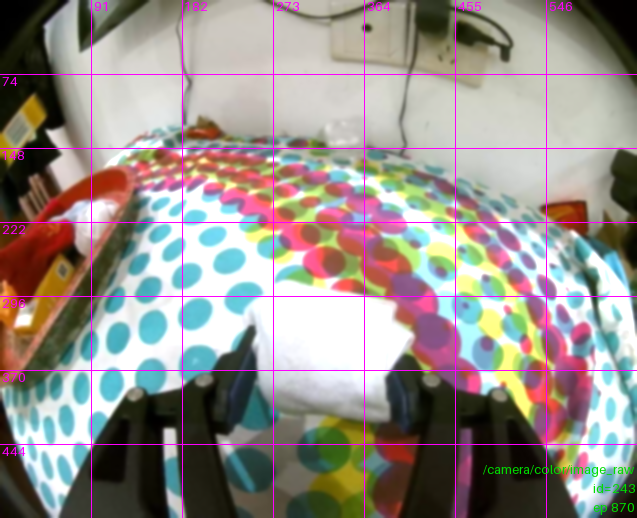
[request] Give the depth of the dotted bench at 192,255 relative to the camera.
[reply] 6.6 in
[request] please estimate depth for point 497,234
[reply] 7.1 in
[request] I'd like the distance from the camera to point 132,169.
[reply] 10.8 in
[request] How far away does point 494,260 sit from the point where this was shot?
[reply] 6.4 in
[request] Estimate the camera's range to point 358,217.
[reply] 7.5 in
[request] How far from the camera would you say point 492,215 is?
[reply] 7.8 in
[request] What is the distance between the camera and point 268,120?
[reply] 11.7 in
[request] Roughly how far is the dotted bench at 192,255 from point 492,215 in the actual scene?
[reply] 10.9 in
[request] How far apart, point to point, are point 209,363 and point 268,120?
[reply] 12.6 in
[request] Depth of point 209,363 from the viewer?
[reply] 4.7 in
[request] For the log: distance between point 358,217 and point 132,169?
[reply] 13.6 in
